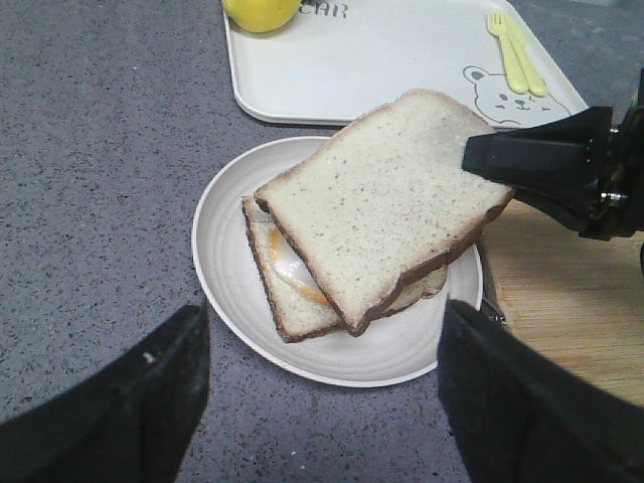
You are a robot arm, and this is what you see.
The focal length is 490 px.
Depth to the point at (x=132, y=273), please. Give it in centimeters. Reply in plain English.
The distance from the camera to the point at (x=132, y=273) is 31.1 cm.
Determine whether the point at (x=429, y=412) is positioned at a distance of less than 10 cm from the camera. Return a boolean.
False
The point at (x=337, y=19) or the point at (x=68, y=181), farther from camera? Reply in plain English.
Out of the point at (x=337, y=19) and the point at (x=68, y=181), the one further from the camera is the point at (x=337, y=19).
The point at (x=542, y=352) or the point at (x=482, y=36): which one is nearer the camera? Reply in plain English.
Between the point at (x=542, y=352) and the point at (x=482, y=36), the lens is nearest to the point at (x=542, y=352).
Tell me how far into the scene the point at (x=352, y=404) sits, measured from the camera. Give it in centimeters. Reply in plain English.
The camera sees the point at (x=352, y=404) at a depth of 29.3 cm.
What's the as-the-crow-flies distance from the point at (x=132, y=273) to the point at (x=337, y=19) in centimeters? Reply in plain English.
The 3D distance between the point at (x=132, y=273) and the point at (x=337, y=19) comes to 37.7 cm.
